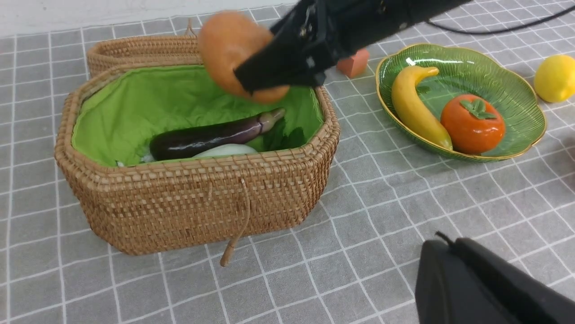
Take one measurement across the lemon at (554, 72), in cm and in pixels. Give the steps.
True span ≈ 8.0 cm
Edges: (554, 55), (554, 102)
Span in pixels = 102 − 55 = 47 px
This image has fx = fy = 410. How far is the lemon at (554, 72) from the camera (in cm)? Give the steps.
Distance from the camera = focal length × true span / span in pixels = 410 × 8.0 / 47 = 69.8 cm
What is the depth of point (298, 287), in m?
0.44
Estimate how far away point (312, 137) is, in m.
0.40
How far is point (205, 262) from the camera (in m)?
0.45
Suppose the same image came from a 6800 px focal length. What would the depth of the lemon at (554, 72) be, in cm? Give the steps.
Distance from the camera = focal length × true span / span in pixels = 6800 × 8.0 / 47 = 1157.4 cm
